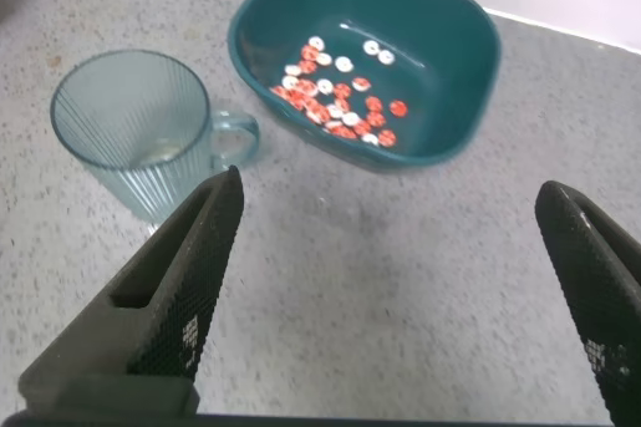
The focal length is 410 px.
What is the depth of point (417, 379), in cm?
31.2
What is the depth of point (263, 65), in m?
0.36
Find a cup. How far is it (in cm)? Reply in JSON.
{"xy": [138, 127], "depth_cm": 31.2}
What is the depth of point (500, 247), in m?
0.38
